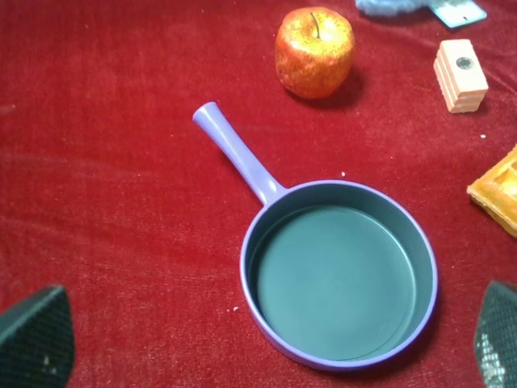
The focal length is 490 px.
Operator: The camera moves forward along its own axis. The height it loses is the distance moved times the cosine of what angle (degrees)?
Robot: Around 29 deg
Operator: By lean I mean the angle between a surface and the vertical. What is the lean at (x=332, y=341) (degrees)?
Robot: Around 86 deg
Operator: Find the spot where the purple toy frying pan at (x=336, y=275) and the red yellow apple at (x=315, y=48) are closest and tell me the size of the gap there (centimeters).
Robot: Around 8.1 cm
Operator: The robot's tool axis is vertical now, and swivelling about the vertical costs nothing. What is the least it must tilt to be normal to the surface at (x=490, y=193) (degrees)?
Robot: Around 53 deg
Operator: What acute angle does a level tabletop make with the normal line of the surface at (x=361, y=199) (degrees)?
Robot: Around 6 deg
